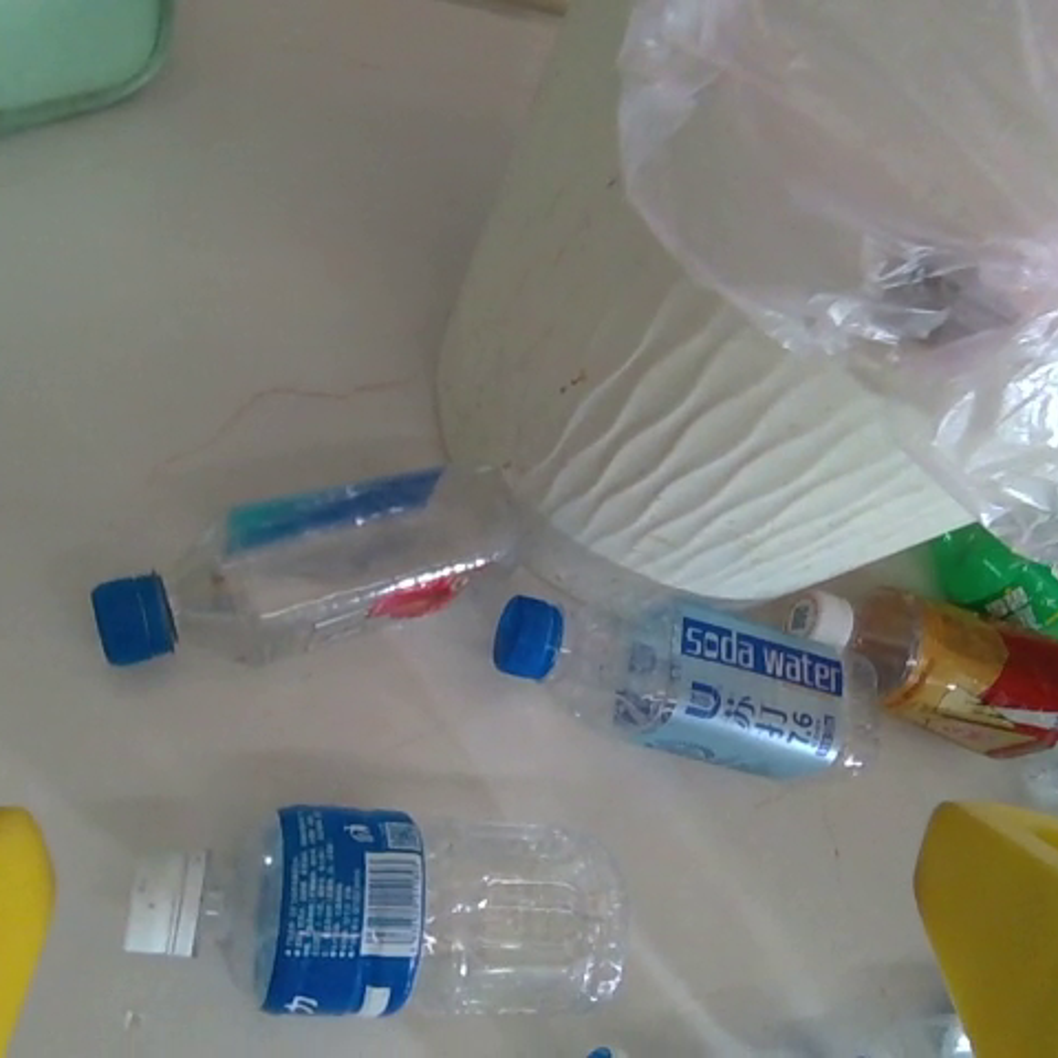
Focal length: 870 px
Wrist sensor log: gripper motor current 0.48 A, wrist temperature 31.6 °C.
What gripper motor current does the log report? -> The gripper motor current is 0.48 A.
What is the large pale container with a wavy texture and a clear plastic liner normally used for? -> Holding trash
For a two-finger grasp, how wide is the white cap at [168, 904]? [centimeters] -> 2.0
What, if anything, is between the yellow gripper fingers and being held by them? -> Nothing
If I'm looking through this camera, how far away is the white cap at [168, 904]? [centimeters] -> 26.1
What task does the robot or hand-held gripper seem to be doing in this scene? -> Picking up empty bottles
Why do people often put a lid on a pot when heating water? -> A lid traps heat and steam, so the water boils faster.
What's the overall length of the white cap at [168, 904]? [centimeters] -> 2.8
